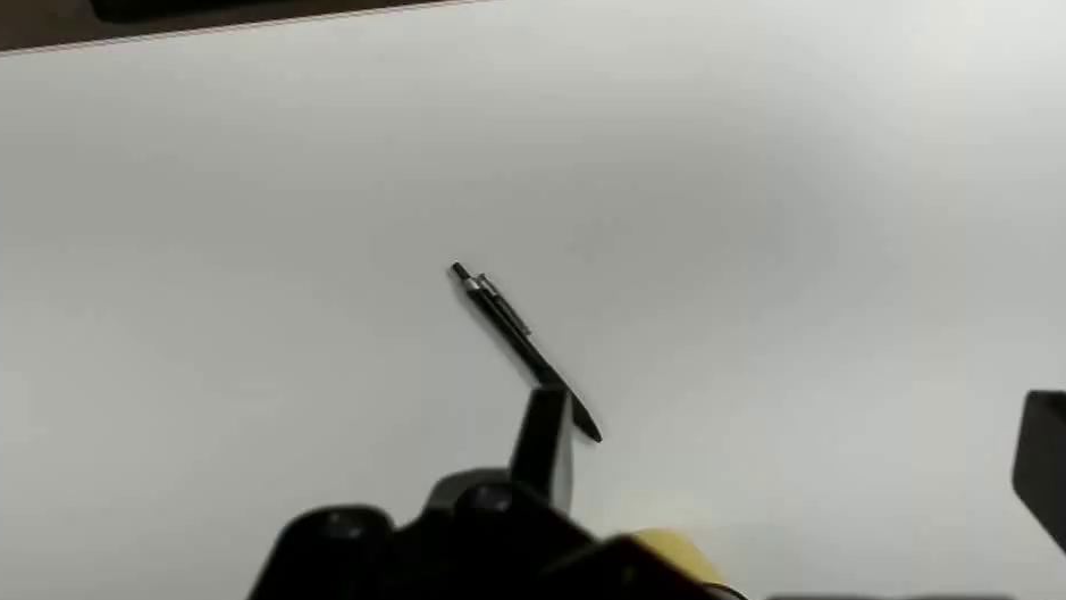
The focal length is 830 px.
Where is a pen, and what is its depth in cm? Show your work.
Pixel: (495, 309)
Opposite edges: (459, 263), (600, 440)
Apparent size = √((600 − 459)² + (440 − 263)²) = 226 px
Real size ≈ 13.6 cm
Depth = focal length × real size ÷ apparent size = 830 × 13.6 ÷ 226 = 49.9 cm
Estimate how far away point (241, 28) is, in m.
0.420
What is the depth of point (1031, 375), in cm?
59.1
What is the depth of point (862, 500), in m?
0.572
